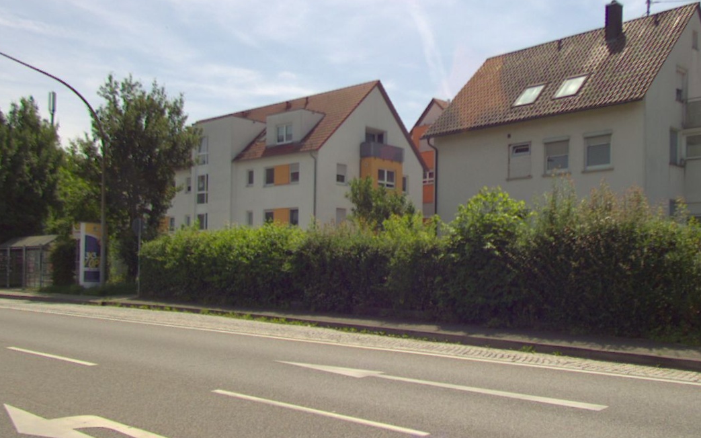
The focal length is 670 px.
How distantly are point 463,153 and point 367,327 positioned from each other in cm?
1905

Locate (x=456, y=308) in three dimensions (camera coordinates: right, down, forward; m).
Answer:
(2.19, 1.81, 13.77)

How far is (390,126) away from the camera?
4730 centimetres

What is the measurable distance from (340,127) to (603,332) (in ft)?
110

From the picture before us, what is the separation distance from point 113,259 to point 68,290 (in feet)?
18.0

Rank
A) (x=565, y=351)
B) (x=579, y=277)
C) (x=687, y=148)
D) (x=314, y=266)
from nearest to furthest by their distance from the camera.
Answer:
(x=565, y=351) → (x=579, y=277) → (x=314, y=266) → (x=687, y=148)

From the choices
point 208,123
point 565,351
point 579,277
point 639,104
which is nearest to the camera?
point 565,351

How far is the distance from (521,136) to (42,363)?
23.4 metres

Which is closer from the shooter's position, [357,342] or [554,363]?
[554,363]

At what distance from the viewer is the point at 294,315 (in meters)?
17.3

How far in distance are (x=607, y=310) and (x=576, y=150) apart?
17.3 metres

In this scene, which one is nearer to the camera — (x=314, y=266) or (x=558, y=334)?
(x=558, y=334)

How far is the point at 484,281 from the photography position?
42.7ft

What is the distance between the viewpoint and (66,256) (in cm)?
3219

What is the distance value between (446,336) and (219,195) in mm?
37655

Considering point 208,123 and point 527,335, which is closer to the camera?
point 527,335

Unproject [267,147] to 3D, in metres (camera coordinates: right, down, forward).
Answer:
(-5.60, -4.71, 46.03)

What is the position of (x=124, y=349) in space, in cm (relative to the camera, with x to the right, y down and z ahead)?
(-384, 216, 1143)

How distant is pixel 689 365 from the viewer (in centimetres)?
855

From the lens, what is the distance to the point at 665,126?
26.1 m

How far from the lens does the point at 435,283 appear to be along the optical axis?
14913 millimetres

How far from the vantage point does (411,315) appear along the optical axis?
14944 mm

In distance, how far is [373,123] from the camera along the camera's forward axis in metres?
46.0
